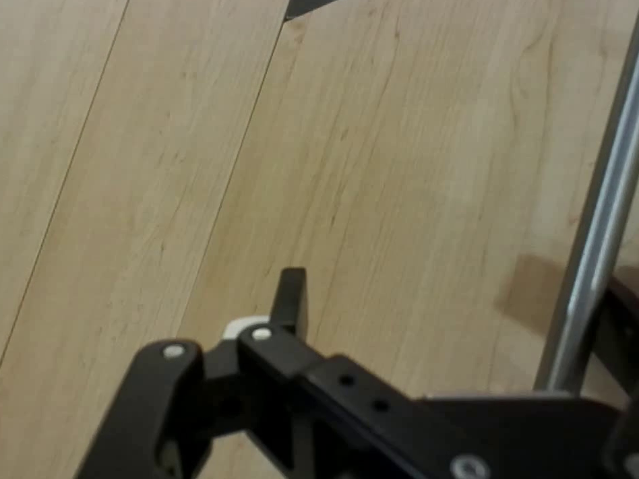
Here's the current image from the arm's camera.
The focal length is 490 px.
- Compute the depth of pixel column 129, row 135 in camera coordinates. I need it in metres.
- About 0.533m.
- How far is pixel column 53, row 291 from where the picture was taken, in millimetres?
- About 546mm.
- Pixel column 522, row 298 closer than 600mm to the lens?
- Yes.
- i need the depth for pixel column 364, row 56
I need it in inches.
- About 15.1in.
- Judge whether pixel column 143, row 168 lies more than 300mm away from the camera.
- Yes.
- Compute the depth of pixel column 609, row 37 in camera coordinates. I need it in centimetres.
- About 28.6cm.
